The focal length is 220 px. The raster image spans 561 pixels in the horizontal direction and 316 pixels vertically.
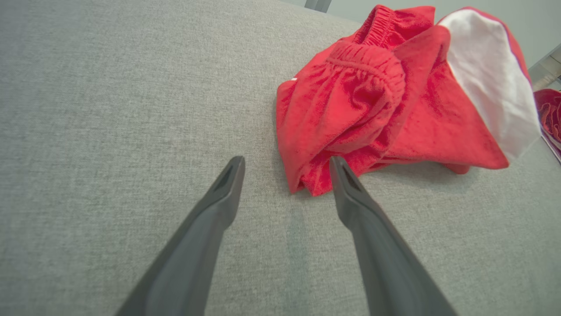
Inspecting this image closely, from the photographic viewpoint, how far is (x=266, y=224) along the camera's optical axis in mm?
126

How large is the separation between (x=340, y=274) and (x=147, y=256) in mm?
106

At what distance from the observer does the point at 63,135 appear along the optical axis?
0.118 metres

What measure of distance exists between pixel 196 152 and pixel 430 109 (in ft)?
0.551

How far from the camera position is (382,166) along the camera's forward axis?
170 mm

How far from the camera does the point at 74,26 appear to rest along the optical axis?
0.545 ft

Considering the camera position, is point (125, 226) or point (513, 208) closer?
point (125, 226)

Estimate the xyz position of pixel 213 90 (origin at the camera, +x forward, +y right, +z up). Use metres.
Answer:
(0.166, -0.052, 0.048)

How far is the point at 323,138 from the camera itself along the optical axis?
0.109m

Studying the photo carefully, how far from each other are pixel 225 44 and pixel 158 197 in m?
0.157

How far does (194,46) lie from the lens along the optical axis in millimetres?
190

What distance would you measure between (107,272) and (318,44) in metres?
0.274

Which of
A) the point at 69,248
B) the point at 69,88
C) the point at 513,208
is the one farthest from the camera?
the point at 513,208

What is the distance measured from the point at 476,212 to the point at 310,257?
16.7cm

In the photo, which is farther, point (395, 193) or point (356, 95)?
point (395, 193)

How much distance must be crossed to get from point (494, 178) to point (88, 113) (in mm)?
358

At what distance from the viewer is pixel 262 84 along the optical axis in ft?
0.606

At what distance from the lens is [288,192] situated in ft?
0.457

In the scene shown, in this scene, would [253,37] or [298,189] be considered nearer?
[298,189]

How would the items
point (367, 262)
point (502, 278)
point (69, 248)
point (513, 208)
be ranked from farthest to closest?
point (513, 208) > point (502, 278) > point (69, 248) > point (367, 262)

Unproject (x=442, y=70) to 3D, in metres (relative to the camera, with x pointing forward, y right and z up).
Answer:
(0.148, 0.116, 0.058)

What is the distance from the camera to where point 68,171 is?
11.0 centimetres

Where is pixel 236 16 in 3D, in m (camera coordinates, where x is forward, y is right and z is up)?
(0.241, -0.050, 0.155)
